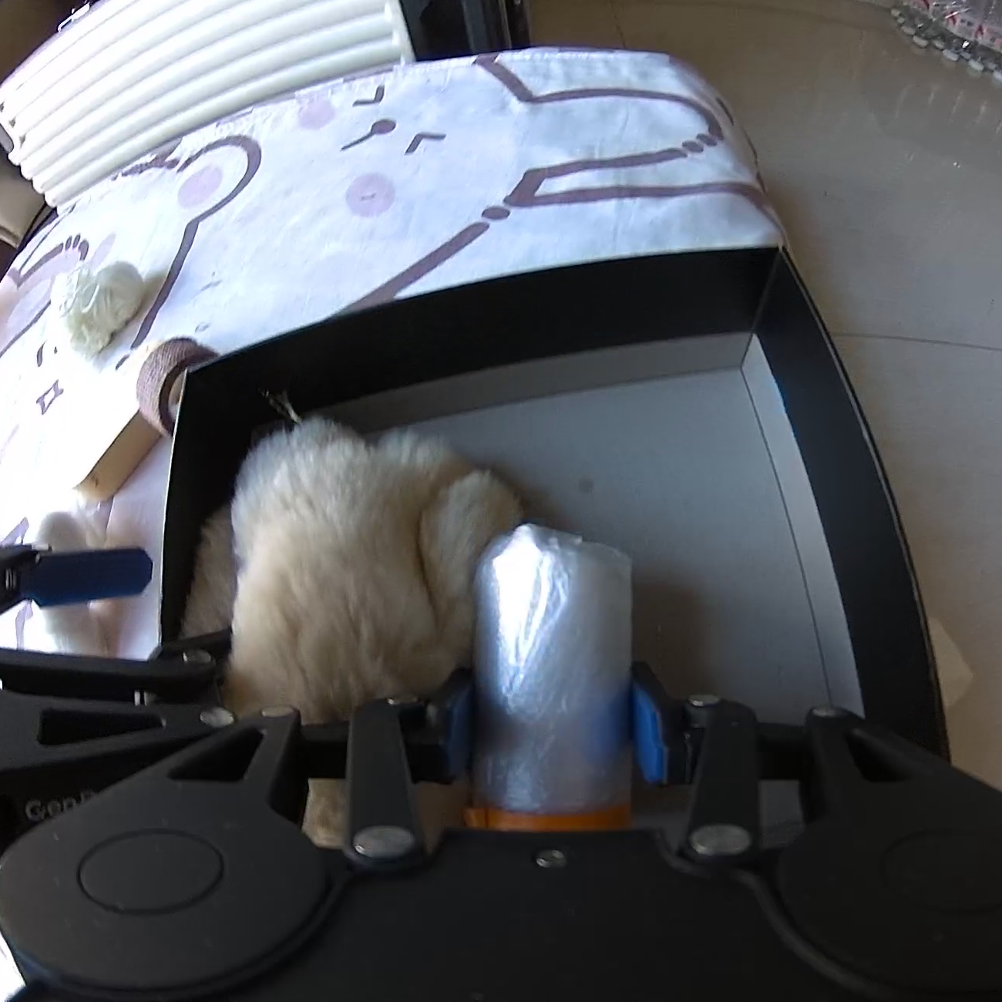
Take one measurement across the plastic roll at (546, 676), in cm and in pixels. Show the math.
Actual size ≈ 3.4 cm
Edge pixels: (474, 675), (629, 679)
Apparent size = sqrt((629 - 474)^2 + (679 - 675)^2) = 155 px
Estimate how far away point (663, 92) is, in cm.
28.2
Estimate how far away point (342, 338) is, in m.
0.167
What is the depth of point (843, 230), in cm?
45.4
